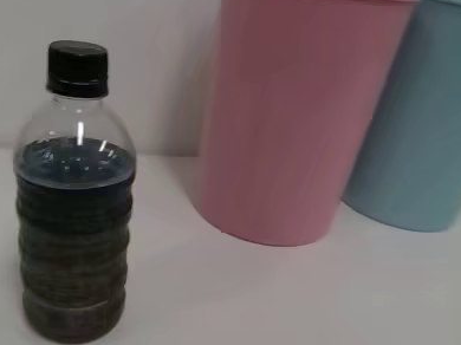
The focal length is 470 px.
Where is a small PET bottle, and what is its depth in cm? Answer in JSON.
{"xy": [76, 199], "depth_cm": 24.4}
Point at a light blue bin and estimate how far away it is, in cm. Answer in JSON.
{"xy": [428, 115], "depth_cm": 43.3}
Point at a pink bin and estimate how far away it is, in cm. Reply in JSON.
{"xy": [296, 103], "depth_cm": 36.2}
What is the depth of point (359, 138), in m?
0.409
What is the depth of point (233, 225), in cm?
43.8
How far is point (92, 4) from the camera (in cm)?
46.5
